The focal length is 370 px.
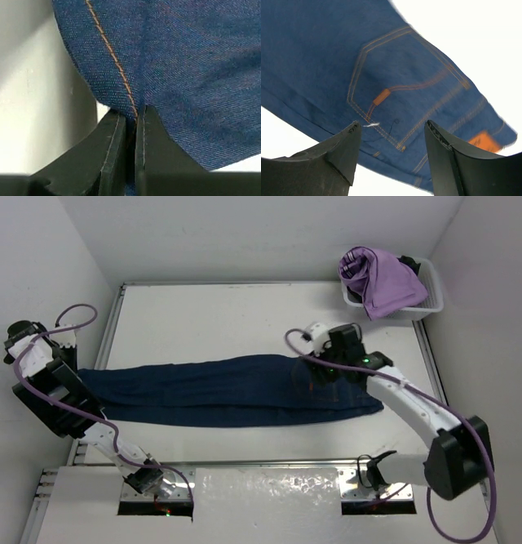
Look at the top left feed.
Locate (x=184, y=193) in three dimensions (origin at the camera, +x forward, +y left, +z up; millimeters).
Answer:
(33, -5, -9)

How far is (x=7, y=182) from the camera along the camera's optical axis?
0.124 ft

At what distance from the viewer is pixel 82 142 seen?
4.06 inches

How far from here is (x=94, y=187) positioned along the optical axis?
0.238 feet

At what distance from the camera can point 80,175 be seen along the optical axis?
0.262 ft

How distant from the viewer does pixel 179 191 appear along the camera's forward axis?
3.4 cm

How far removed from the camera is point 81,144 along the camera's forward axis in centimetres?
10.1

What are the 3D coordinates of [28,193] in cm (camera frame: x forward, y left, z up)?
(3.9, 1.1, -1.0)

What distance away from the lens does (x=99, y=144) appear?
10.1 centimetres

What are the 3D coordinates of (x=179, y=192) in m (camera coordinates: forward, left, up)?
(0.034, -0.005, -0.009)

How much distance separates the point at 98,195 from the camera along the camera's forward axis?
0.076m

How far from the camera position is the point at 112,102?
139mm
